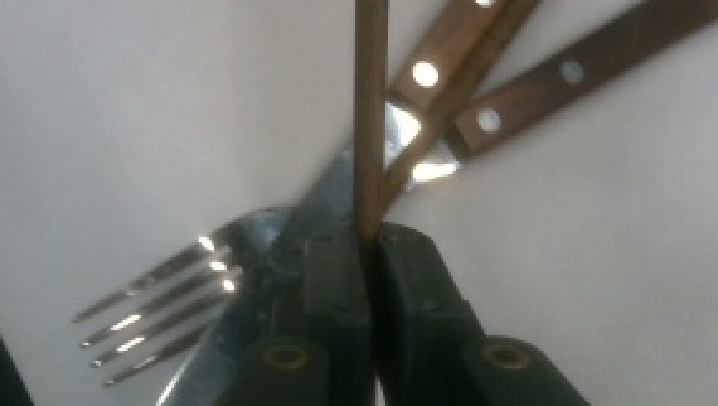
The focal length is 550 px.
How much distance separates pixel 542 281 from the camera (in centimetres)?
15.6

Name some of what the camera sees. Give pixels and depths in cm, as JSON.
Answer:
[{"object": "riveted wooden handle", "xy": [454, 39], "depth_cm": 14.8}]

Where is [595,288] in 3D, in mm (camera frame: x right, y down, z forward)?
(66, 24, 157)

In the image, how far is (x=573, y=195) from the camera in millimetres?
159

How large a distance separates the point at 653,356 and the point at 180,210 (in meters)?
0.137

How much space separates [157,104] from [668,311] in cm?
15.4

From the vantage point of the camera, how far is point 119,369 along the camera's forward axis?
0.138 metres

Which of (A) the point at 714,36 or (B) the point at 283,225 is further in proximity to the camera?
(A) the point at 714,36

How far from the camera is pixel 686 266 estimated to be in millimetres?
161

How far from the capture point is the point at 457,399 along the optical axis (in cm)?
6.8

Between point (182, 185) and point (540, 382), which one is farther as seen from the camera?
point (182, 185)

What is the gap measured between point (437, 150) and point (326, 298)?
0.271 ft

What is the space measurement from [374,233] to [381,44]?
3.1 cm

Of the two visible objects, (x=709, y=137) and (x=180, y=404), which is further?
(x=709, y=137)

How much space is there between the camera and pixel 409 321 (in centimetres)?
7.2

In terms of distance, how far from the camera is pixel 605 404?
154 mm

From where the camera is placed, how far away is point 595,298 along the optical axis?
157 millimetres

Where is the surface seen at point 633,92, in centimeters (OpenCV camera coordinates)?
(7.8, -3.2, 16.5)
